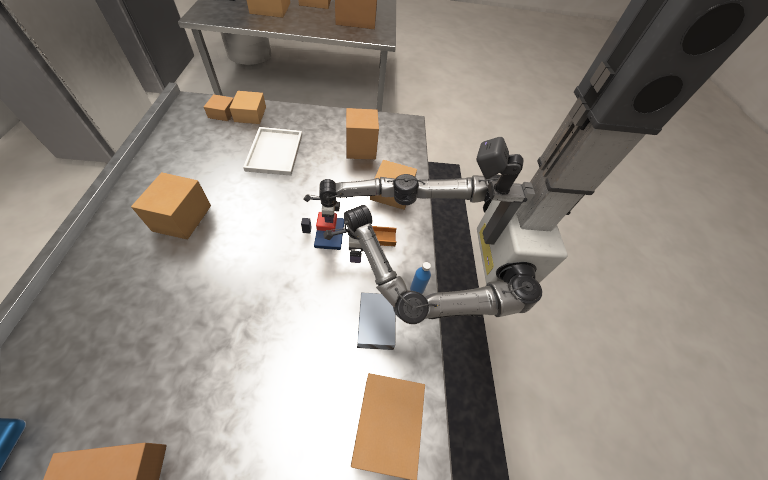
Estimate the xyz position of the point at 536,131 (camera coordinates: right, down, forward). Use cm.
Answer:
(177.9, -126.6, 372.9)

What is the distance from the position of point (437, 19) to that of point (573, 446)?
5.916 meters

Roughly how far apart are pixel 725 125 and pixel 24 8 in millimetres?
7090

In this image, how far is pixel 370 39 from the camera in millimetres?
2987

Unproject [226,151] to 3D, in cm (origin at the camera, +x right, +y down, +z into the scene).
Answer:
(-91.4, -51.3, 185.4)

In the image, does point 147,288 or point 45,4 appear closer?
point 147,288

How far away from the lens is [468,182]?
51.01 inches

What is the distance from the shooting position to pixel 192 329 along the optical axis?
1.270m

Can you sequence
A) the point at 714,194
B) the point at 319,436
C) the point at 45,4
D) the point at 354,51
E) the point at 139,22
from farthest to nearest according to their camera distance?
the point at 354,51
the point at 714,194
the point at 139,22
the point at 45,4
the point at 319,436

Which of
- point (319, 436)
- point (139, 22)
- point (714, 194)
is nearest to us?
point (319, 436)

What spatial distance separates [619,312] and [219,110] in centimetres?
316.9

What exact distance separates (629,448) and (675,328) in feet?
3.486

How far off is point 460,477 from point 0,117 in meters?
4.676

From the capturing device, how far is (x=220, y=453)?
3.458ft

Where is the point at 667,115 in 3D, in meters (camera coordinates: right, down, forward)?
(0.612, -0.269, 0.690)

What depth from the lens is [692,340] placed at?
7.846ft

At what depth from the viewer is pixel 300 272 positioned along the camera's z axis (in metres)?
1.458

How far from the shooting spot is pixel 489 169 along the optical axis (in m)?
0.899

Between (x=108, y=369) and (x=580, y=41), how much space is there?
704.5 centimetres

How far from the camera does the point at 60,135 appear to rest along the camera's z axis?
2590 millimetres

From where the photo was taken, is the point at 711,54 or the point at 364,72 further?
the point at 364,72

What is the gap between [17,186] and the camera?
2598 millimetres

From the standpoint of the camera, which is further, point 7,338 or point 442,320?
point 442,320
